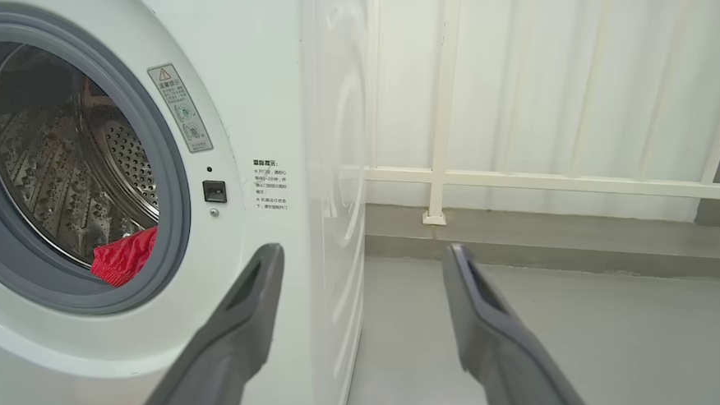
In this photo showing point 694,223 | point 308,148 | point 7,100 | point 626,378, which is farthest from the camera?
point 694,223

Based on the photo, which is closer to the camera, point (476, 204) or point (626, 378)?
point (626, 378)

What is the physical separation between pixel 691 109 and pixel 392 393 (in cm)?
114.9

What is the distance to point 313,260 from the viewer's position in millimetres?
391

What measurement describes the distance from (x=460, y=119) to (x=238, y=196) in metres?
0.927

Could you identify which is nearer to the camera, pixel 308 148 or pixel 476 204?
pixel 308 148

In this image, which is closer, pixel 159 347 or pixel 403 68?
pixel 159 347

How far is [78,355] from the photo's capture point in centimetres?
49.0

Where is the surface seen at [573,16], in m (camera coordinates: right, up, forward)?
(0.562, 0.494, 1.049)

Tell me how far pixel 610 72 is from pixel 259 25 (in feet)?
3.746

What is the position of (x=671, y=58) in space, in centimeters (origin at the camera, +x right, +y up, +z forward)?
(84.1, 38.9, 107.4)

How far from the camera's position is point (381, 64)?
3.693ft

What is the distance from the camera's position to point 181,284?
0.431 m

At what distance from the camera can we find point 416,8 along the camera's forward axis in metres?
1.064

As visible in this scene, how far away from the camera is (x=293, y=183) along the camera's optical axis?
0.350 m

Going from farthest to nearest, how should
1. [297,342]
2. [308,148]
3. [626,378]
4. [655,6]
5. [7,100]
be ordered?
1. [655,6]
2. [626,378]
3. [7,100]
4. [297,342]
5. [308,148]

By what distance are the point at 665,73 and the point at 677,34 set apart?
0.104 m

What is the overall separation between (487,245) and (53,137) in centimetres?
102.1

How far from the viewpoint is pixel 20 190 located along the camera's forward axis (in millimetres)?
531

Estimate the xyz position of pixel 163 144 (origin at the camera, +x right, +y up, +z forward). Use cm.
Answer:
(-18.4, 5.5, 36.9)

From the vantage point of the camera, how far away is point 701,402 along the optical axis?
28.25 inches

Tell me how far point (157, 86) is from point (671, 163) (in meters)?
1.400

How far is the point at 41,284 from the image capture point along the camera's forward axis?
471mm
